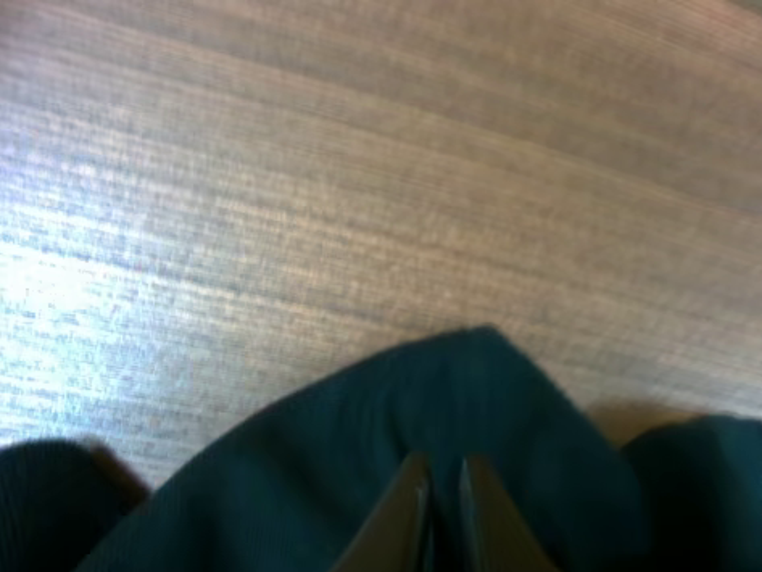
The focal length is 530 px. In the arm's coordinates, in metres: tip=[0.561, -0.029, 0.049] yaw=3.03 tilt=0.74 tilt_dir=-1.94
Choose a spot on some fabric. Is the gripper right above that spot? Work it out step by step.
Fabric: at (646, 509)
Going straight down, the gripper lands at: (400, 458)
Gap right in the picture ≈ 0.070 m
Gap up in the picture ≈ -0.014 m
Picture right, in the arm's axes = (cos(yaw), sin(yaw)) = (cos(3.03), sin(3.03)) = (-0.994, 0.111)
Picture up, in the arm's axes = (-sin(yaw), cos(yaw)) = (-0.111, -0.994)
Move = gap right * picture right + gap up * picture up = 0.070 * (-0.994, 0.111) + (-0.014) * (-0.111, -0.994) = (-0.068, 0.022) m
New position = tip + move = (0.561, -0.029) + (-0.068, 0.022) = (0.493, -0.007) m
Distance to move = sqrt((-0.068)^2 + 0.022^2) = 0.071 m
Lined up (within 0.02 m)? 0.071 >= 0.02, so no
